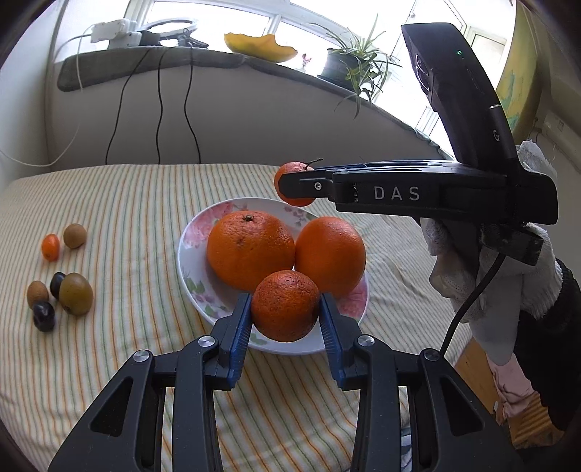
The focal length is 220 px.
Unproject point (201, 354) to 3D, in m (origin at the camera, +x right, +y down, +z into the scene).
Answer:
(-0.030, 0.040, 0.068)

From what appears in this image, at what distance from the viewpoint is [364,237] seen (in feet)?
1.071

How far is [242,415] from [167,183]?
283mm

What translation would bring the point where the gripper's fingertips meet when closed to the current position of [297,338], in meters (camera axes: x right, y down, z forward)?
(0.006, 0.013, -0.027)

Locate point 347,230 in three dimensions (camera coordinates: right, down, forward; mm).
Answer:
(52, -9, 184)

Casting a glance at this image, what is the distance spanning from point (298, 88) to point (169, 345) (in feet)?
1.773

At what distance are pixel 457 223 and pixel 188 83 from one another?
47.6 cm

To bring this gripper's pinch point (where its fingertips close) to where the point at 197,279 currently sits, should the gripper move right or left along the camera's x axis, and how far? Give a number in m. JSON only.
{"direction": "left", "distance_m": 0.067}

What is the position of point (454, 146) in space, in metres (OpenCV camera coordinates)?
(0.087, -0.049, 0.083)

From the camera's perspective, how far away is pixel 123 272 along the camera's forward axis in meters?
0.161

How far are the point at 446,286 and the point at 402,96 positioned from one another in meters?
1.915

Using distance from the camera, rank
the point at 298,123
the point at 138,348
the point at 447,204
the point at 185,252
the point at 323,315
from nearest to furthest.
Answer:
the point at 447,204, the point at 323,315, the point at 138,348, the point at 185,252, the point at 298,123

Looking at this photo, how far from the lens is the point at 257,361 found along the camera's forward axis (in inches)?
5.93

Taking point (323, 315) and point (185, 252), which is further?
point (185, 252)

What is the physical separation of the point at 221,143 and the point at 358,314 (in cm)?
46.5

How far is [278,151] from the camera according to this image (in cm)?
54.5

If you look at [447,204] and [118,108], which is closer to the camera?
[447,204]

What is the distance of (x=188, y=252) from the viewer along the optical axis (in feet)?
0.554

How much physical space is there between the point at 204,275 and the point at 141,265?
2.68 inches

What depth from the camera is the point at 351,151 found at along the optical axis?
2.076ft

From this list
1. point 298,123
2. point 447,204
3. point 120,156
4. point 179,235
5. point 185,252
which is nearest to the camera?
point 447,204

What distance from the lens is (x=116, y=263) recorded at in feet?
0.538

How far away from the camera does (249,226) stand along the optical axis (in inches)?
6.48

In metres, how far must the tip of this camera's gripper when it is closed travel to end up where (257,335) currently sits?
0.036

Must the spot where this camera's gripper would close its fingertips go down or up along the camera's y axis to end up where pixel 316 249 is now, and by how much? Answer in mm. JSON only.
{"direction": "up", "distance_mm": 28}

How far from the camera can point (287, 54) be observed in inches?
14.69

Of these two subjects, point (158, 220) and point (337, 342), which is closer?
point (337, 342)
